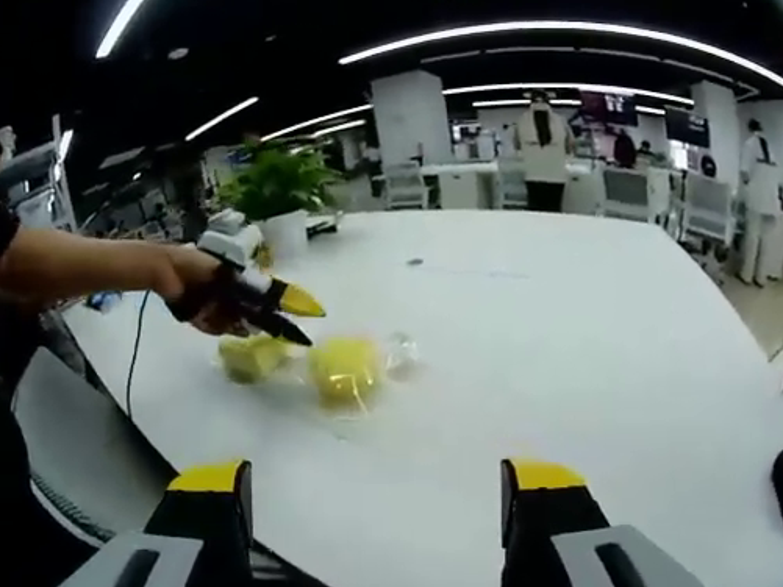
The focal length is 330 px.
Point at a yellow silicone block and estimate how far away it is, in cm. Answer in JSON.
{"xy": [346, 364], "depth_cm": 35.7}
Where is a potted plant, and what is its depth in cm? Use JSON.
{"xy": [280, 188], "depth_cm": 84.4}
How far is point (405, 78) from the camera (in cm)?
444.9
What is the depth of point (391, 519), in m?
0.224
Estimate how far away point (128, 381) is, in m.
0.461
